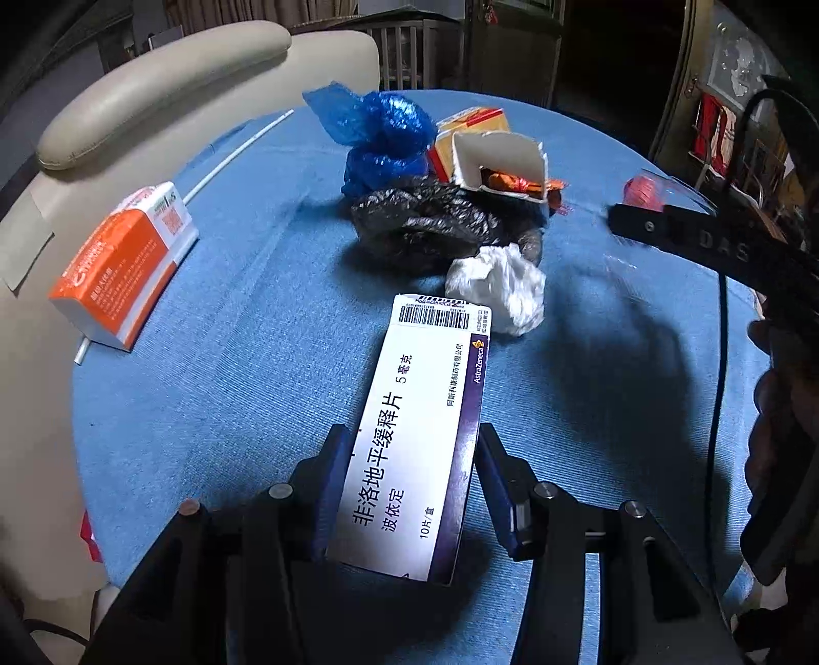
If the crumpled white tissue were slid to the white medicine box at 415,435, which way would it move in the image, down or up?
Answer: down
As the camera sees it, how much left or right, up or down, and forward or back does the crumpled white tissue at 497,287 need to travel to get to the black bag at 430,225? Measure in inches. Count right and down and forward as positive.
Answer: [-1.2, -1.2, 0.0]
hey, quick one: if someone slid the white medicine box at 415,435 over to the blue bag at 379,138, would it be getting closer to the camera or farther from it?
Answer: farther
Is the white medicine box at 415,435 less than 0.8 inches wide from edge to edge?
Answer: no
To head to the blue bag at 379,138, should the white medicine box at 415,435 move down or up in the image?
Answer: up
